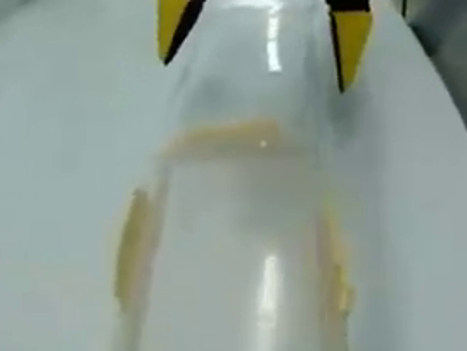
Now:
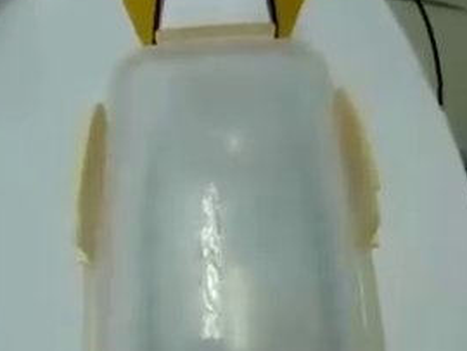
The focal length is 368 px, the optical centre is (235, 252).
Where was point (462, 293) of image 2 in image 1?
[409, 67]
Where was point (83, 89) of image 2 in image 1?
out of view
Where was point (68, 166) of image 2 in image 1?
[153, 19]
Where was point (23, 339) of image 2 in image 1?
[102, 78]
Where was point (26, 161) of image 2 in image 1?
[124, 20]
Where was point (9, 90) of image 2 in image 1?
out of view
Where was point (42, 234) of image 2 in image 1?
[130, 40]
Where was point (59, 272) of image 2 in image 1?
[139, 50]
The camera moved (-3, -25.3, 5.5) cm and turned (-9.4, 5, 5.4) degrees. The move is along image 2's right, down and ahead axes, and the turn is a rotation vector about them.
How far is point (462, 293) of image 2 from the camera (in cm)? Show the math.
Match in image 1: (409, 67)
Lens distortion: too large to triangulate
Depth by eye ≈ 20.4 cm
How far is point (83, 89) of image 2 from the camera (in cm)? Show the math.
Match in image 1: out of view, so can't triangulate
Depth by eye ≈ 27.3 cm
